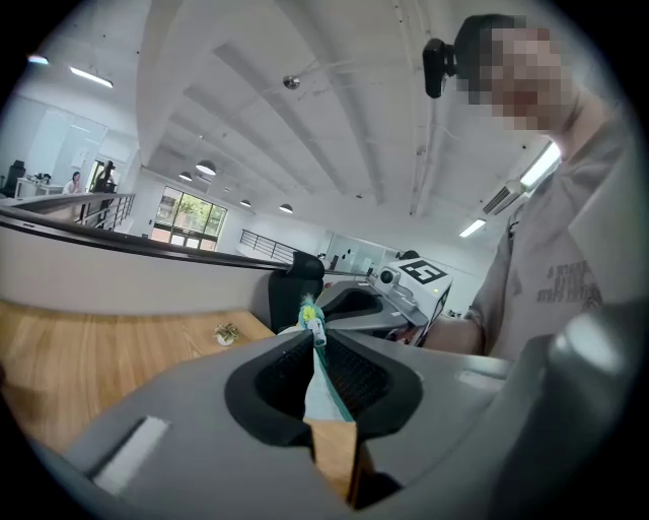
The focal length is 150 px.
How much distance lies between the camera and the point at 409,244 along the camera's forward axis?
15.428ft

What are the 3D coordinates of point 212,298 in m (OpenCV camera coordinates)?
(-0.523, 0.198, 0.635)

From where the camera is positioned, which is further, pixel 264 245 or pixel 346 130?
pixel 264 245

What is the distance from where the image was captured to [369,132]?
237.4 cm

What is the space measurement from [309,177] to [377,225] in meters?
3.049

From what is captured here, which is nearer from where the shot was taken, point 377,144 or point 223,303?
point 223,303

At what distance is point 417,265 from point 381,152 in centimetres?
366.1

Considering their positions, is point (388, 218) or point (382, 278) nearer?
point (382, 278)

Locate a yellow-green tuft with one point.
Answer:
[309, 312]

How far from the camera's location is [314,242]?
6129mm

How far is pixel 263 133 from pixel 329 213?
3595 millimetres

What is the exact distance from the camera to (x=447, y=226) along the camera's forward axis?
414.1cm

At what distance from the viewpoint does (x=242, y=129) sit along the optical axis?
9.947 feet

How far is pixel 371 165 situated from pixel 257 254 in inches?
215.40

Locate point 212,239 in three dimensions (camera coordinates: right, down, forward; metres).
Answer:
(-4.932, -0.816, 6.093)

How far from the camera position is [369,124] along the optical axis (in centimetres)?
218.0

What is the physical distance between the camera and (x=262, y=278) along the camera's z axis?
2.911 ft

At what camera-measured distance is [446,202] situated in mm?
3207
